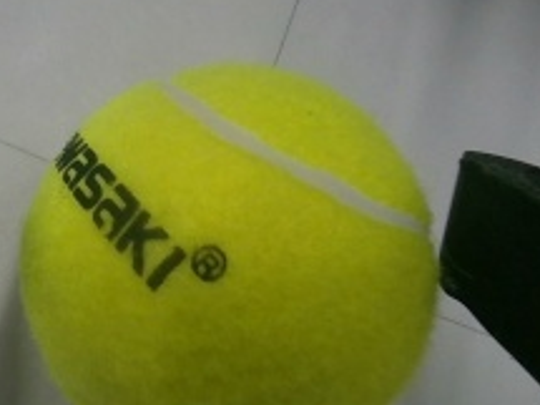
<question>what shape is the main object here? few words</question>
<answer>round, a sphere</answer>
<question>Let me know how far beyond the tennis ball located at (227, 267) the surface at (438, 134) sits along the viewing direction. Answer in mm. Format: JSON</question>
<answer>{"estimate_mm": 94}</answer>
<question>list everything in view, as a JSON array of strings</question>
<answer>["yellow tennis ball", "black gripper finger", "light grey tiled floor"]</answer>
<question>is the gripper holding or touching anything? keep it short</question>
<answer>looks to be touching the tennis ball, grip not clear</answer>
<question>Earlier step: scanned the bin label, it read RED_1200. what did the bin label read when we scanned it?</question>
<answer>The bin label read RED_1200.</answer>
